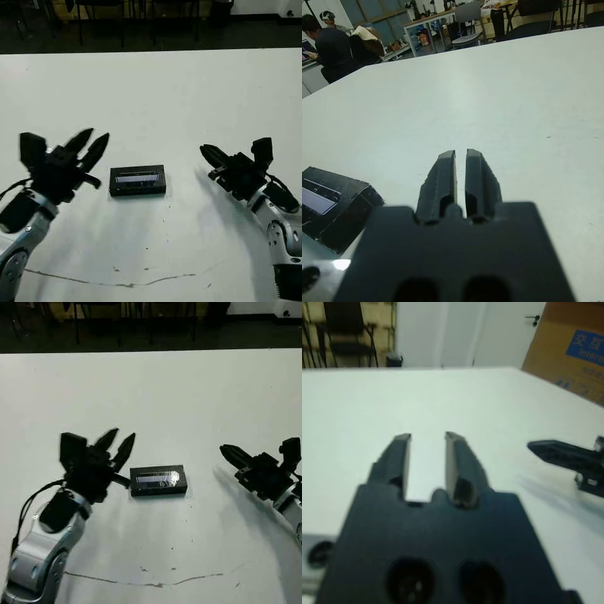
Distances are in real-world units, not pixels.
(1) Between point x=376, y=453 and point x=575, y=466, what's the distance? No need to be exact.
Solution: About 11 inches, straight-line.
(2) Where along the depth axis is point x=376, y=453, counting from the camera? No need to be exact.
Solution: I'd estimate 11 inches.
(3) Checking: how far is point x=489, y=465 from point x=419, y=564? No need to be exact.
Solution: That's roughly 11 inches.
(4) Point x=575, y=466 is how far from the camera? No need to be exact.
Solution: 10 inches or so.
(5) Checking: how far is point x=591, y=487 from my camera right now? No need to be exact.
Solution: The camera is 10 inches from point x=591, y=487.
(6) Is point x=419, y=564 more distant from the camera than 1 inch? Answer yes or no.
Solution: yes
